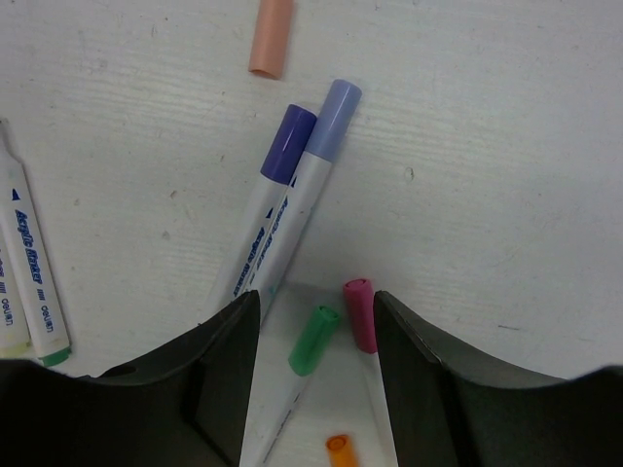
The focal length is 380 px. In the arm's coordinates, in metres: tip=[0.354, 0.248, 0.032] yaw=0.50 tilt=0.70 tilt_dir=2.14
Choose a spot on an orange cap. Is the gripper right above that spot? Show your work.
Orange cap: at (267, 60)
Where the gripper would land: (319, 271)
Offset right in the picture ≈ -0.019 m
Offset up in the picture ≈ 0.086 m
Picture right, in the arm's axes = (cos(yaw), sin(yaw)) = (cos(0.50), sin(0.50)) = (0.878, 0.479)
Picture up, in the arm's axes = (-sin(yaw), cos(yaw)) = (-0.479, 0.878)
Move = offset right × picture right + offset up × picture up = -0.019 × (0.878, 0.479) + 0.086 × (-0.479, 0.878) = (-0.058, 0.066) m
Goal = tip + move = (0.354, 0.248) + (-0.058, 0.066) = (0.296, 0.314) m
Length of the move = √((-0.058)² + 0.066²) = 0.088 m
Lined up (within 0.02 m)? 0.088 ≥ 0.02, so no
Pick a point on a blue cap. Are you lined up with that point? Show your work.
Blue cap: at (297, 124)
Where the gripper would land: (319, 271)
Offset right in the picture ≈ -0.008 m
Offset up in the picture ≈ 0.062 m
Picture right, in the arm's axes = (cos(yaw), sin(yaw)) = (cos(0.50), sin(0.50)) = (0.878, 0.479)
Picture up, in the arm's axes = (-sin(yaw), cos(yaw)) = (-0.479, 0.878)
Move = offset right × picture right + offset up × picture up = -0.008 × (0.878, 0.479) + 0.062 × (-0.479, 0.878) = (-0.037, 0.051) m
Goal = tip + move = (0.354, 0.248) + (-0.037, 0.051) = (0.317, 0.299) m
Length of the move = √((-0.037)² + 0.051²) = 0.063 m
Lined up (within 0.02 m)? 0.063 ≥ 0.02, so no
